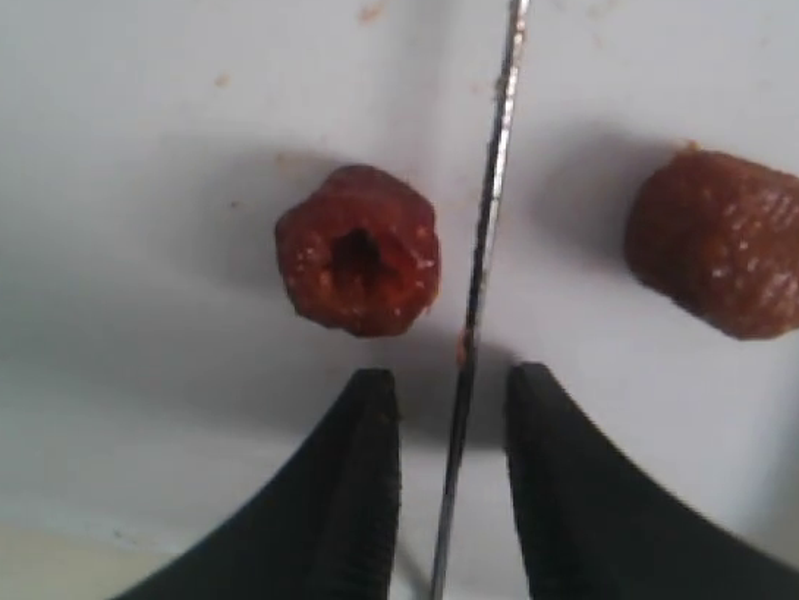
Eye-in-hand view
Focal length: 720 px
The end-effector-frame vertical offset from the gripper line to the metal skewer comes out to 0.04 meters up.
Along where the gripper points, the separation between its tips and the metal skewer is 0.01 meters.
